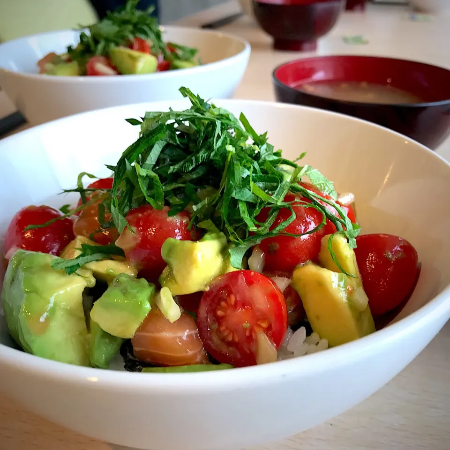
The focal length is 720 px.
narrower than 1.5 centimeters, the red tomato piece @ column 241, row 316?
No
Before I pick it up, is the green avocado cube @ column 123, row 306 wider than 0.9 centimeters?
Yes
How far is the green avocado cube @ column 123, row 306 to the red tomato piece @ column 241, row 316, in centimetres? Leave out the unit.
4
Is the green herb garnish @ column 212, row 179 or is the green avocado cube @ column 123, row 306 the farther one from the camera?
green herb garnish
